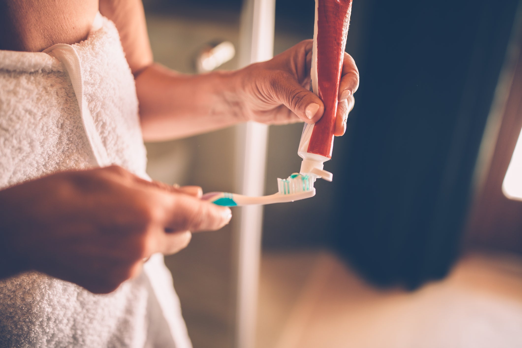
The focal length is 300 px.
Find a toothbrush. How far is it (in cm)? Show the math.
Location: (284, 193)
Endpoints: (201, 198), (313, 186)
Size in the image = sqrt((313 - 201)^2 + (198 - 186)^2) = 113 px
True size ≈ 8.3 cm
Distance = focal length * true size / size in the image = 300 * 8.3 / 113 = 22.0 cm
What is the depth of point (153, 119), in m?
0.308
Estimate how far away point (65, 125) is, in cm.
20.8
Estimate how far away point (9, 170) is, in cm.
18.5
